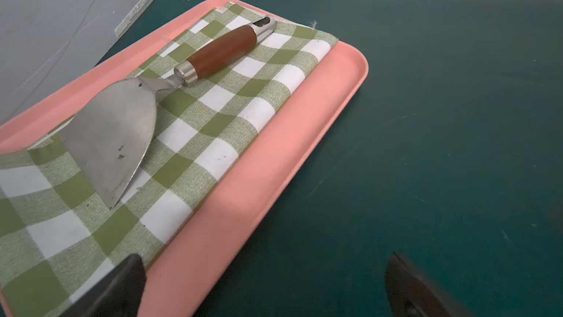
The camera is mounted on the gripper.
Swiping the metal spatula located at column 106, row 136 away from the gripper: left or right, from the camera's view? Left.
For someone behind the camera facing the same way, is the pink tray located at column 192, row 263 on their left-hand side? Yes.
